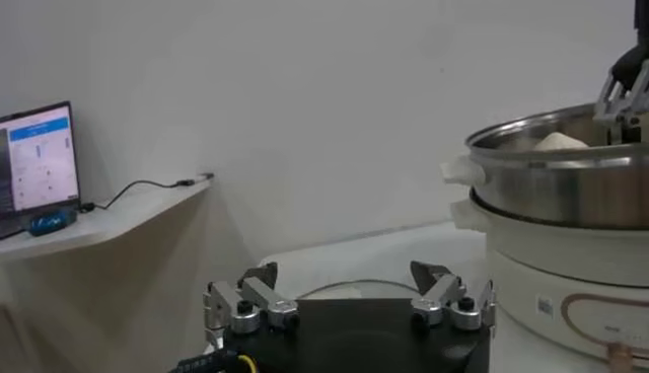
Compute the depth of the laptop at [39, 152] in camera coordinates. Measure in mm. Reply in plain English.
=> From where the picture was taken, the laptop at [39, 152] is about 741 millimetres away.
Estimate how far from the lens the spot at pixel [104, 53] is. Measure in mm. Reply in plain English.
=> The depth of the spot at pixel [104, 53] is 721 millimetres.
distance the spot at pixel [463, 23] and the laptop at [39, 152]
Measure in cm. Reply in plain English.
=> The vector from the spot at pixel [463, 23] to the laptop at [39, 152] has a length of 95.3 centimetres.
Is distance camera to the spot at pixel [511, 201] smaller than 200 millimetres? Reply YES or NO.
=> NO
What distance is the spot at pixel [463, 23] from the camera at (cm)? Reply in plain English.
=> The spot at pixel [463, 23] sits 64.9 centimetres from the camera.
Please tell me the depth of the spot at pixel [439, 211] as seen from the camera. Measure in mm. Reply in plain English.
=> From the lens, the spot at pixel [439, 211] is about 752 millimetres away.
